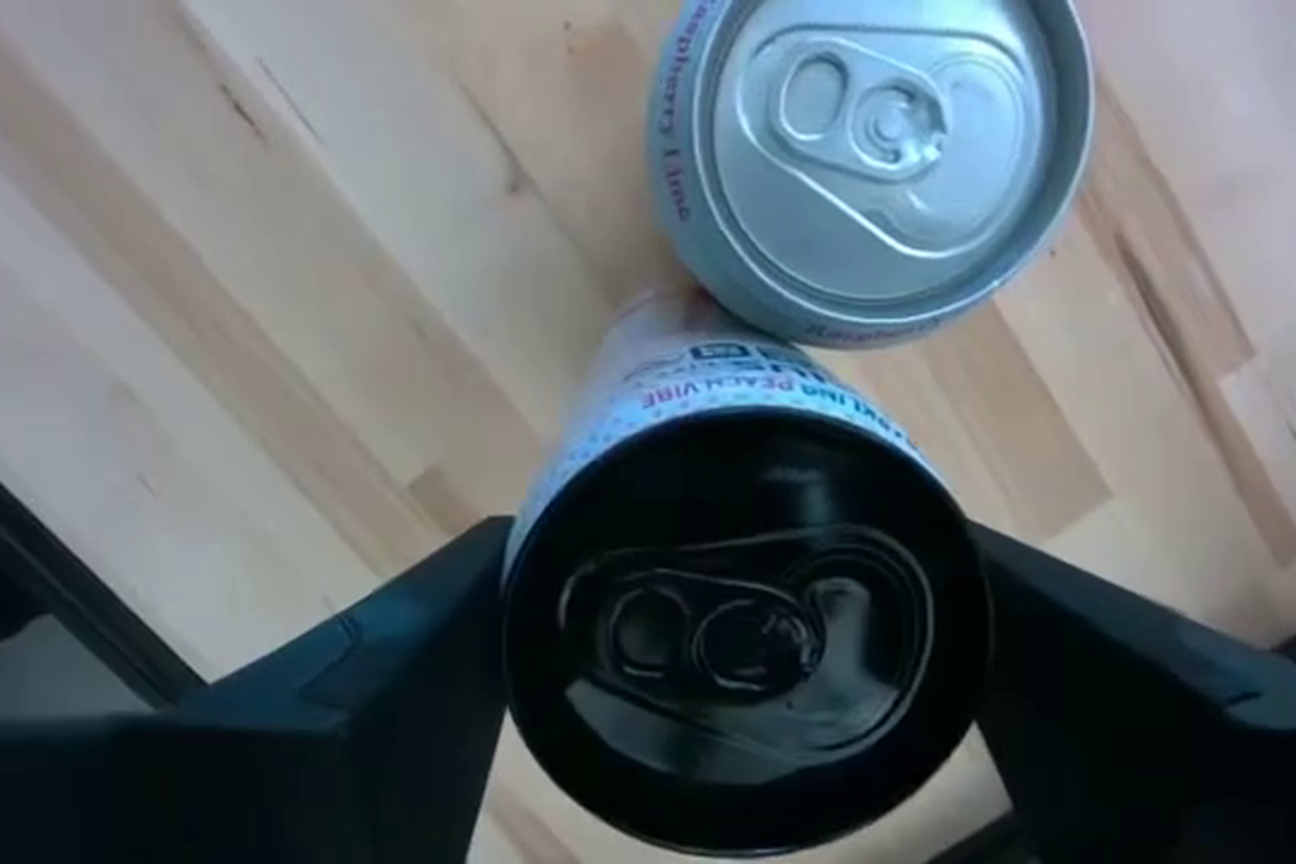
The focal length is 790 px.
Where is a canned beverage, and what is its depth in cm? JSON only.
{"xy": [867, 128], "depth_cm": 10.3}
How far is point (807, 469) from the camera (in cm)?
8.3
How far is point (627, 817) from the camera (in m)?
0.089
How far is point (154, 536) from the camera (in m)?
0.244
